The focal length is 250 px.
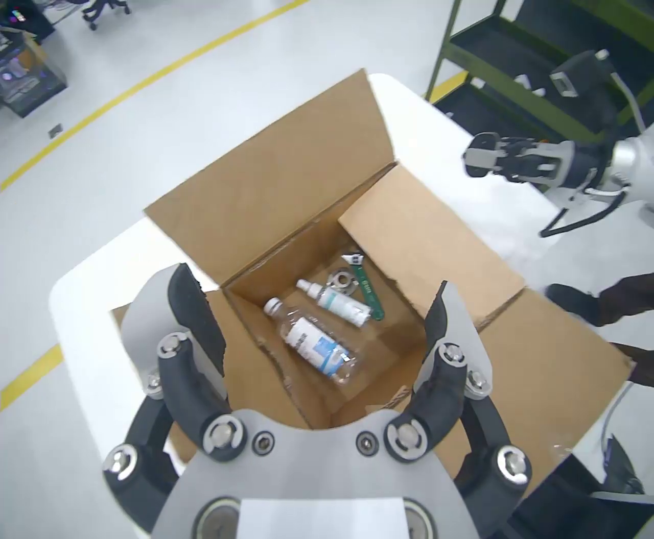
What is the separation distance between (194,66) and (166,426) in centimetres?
234.7

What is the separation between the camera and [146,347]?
75 mm

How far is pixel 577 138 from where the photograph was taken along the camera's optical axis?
0.717m

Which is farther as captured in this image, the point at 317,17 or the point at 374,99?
the point at 317,17

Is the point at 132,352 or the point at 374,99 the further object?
the point at 374,99

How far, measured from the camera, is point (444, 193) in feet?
1.643

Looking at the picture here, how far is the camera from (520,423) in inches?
8.62

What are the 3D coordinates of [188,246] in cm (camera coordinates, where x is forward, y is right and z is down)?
(27.9, -15.0, -3.1)

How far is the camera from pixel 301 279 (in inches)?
17.12

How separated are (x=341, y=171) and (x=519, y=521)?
32.36 inches

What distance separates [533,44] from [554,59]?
105mm

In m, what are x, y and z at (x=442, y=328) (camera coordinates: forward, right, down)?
(0.094, 0.048, 0.022)

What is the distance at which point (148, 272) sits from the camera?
1.644ft

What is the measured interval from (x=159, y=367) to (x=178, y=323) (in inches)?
0.60

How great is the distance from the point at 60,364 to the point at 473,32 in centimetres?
232.4

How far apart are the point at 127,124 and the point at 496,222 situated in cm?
210.6

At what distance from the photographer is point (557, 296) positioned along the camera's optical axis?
0.949 meters

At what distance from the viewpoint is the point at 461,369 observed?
74 millimetres

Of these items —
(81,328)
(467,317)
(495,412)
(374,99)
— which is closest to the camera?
(495,412)

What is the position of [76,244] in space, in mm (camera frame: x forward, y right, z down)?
(1257, -1323, -159)

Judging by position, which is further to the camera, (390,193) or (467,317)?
(390,193)

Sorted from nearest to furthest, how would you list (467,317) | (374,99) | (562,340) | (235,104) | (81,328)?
(467,317) < (562,340) < (374,99) < (81,328) < (235,104)

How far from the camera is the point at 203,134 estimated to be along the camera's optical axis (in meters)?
1.440
